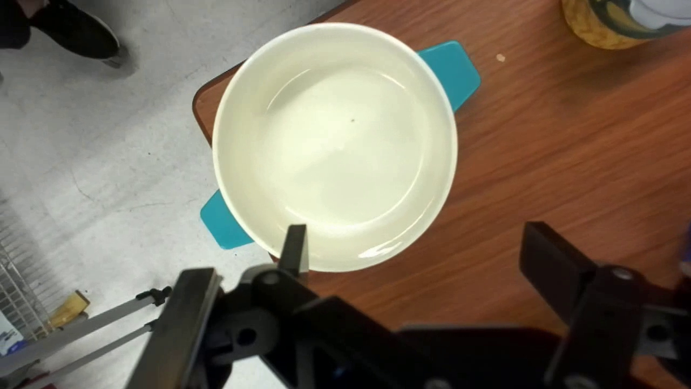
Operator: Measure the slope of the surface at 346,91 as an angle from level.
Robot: 4 degrees.
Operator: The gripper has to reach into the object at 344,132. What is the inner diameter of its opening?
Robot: 12 centimeters.
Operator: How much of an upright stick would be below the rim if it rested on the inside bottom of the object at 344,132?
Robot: 6 centimeters.
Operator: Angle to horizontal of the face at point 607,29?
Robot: 85 degrees.
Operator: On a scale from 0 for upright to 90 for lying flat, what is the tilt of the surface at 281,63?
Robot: 7 degrees.
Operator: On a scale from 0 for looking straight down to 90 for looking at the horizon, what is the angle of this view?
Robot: 9 degrees.
